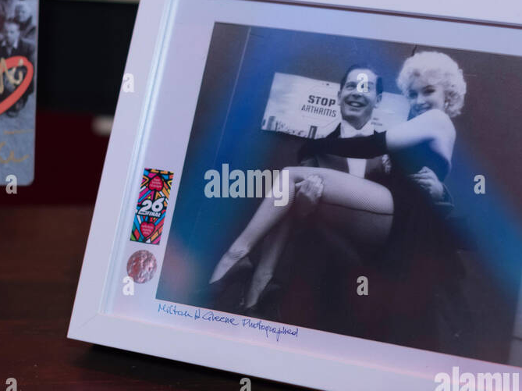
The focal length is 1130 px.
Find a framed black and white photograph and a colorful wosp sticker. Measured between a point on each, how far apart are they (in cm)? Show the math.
Framed black and white photograph: at (388, 193), depth ≈ 75.2 cm
Colorful wosp sticker: at (151, 206), depth ≈ 79.7 cm
Difference across the image ≈ 16.2 cm
Depth difference = 79.7 − 75.2 = 4.5 cm
Total distance = √(difference across the image² + depth difference²) = √(16.2² + 4.5²) = 16.8 cm
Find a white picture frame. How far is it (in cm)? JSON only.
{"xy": [453, 19], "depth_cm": 76.3}
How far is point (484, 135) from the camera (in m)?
0.743
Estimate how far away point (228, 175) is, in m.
0.787
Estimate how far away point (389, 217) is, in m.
0.749
